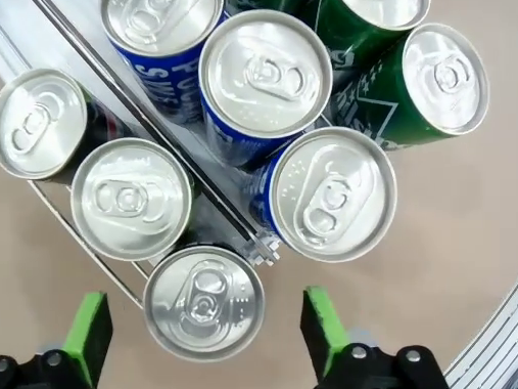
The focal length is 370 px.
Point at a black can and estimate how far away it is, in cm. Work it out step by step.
Position in the image: (202, 299)
Endpoints: (144, 303), (264, 303)
Span in pixels = 264 - 144 = 120 px
Actual span ~ 5.2 cm
Depth = focal length * actual span / span in pixels = 370 * 5.2 / 120 = 16.0 cm
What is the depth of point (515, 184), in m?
0.276
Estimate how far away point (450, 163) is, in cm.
27.8
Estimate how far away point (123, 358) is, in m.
0.276
